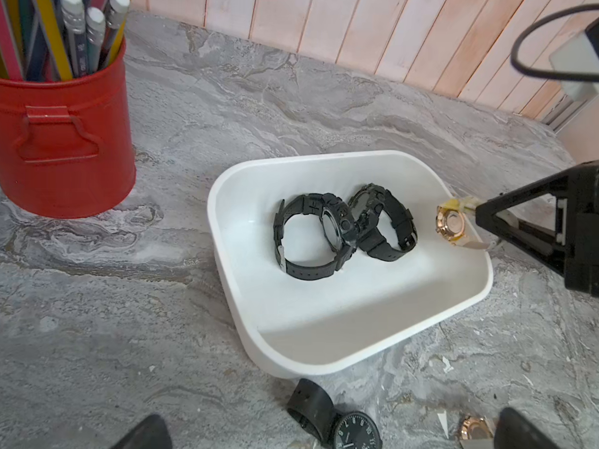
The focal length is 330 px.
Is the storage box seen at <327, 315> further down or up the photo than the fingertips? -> up
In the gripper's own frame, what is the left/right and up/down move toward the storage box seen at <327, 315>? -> left: 0.1 in, down: 3.9 in
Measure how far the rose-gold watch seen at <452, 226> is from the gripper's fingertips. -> 9.1 in
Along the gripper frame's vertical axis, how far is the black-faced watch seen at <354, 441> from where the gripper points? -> down: 5.7 in
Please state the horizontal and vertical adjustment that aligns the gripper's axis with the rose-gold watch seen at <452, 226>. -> right: 4.2 in, down: 1.4 in
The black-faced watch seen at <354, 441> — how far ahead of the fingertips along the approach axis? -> 3.5 in
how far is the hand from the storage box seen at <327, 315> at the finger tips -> 7.6 in
